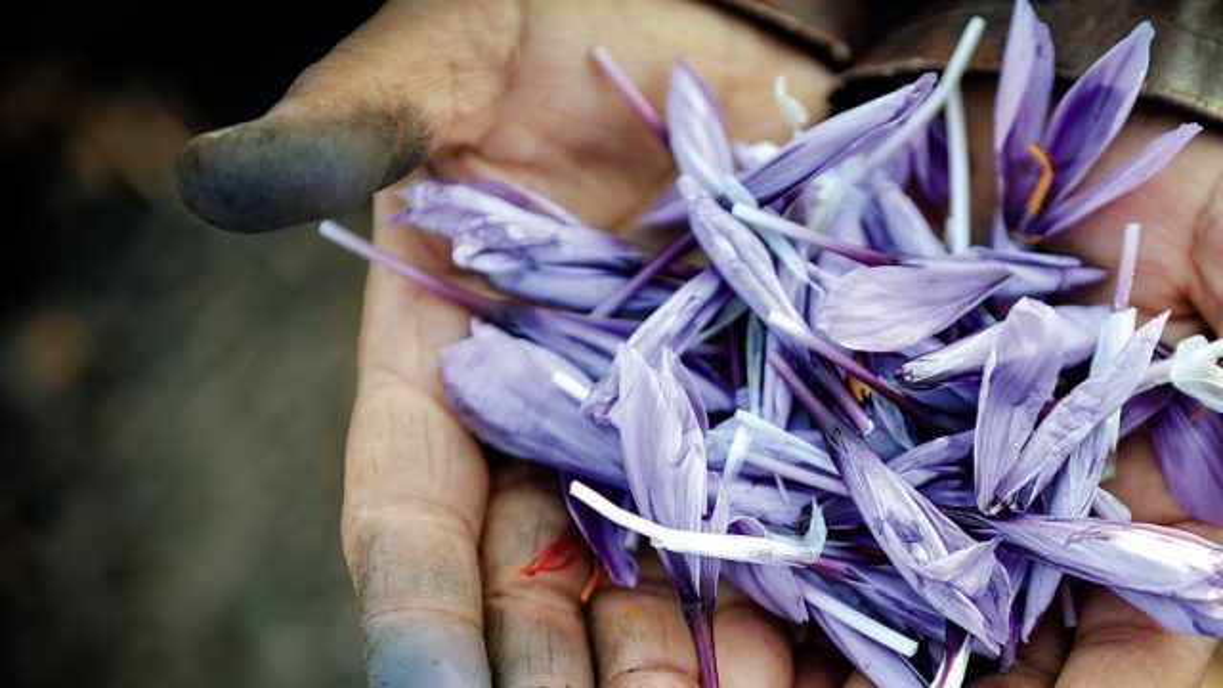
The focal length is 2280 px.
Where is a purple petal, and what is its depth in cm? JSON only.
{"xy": [526, 243], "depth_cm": 34.2}
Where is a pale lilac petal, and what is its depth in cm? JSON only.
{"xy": [923, 539], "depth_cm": 30.5}
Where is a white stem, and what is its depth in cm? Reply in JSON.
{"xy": [698, 539], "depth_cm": 30.3}
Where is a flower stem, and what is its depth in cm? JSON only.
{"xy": [411, 272], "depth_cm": 34.4}
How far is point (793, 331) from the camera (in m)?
0.33
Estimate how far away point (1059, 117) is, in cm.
34.0
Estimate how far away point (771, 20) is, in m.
0.38
